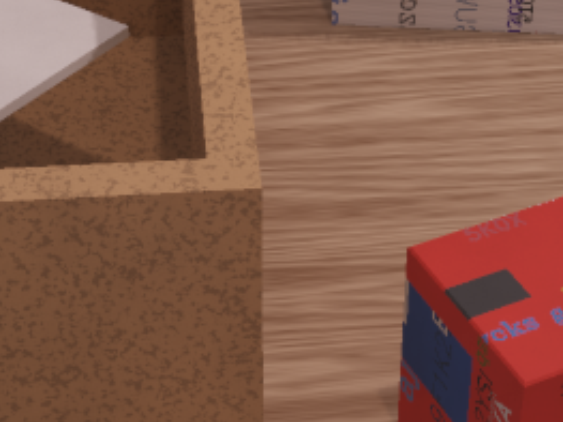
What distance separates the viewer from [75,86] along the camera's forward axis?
28.71 inches

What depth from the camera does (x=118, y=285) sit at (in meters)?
0.51

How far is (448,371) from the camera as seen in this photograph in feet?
1.78

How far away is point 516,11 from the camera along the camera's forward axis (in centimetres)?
75.7

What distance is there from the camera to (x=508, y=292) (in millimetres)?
529

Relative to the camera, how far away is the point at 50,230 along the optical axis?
497 mm

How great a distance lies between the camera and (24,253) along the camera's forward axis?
50.1cm
